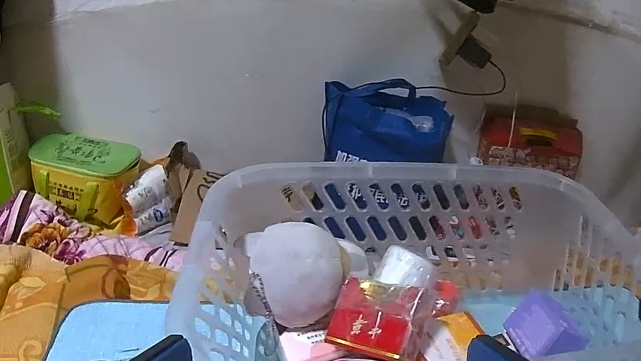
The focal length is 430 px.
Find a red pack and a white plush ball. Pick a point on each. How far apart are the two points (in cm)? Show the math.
Red pack: at (378, 323), depth ≈ 24.6 cm
White plush ball: at (297, 273), depth ≈ 26.7 cm
Offset across the image ≈ 5.6 cm
Depth offset = 26.7 - 24.6 = 2.1 cm
Total distance = √(offset across the image² + depth offset²) = √(5.6² + 2.1²) = 6.0 cm
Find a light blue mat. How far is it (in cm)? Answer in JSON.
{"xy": [100, 340], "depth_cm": 31.6}
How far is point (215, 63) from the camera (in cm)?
84.4
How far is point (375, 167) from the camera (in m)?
0.300
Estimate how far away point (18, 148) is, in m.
0.807
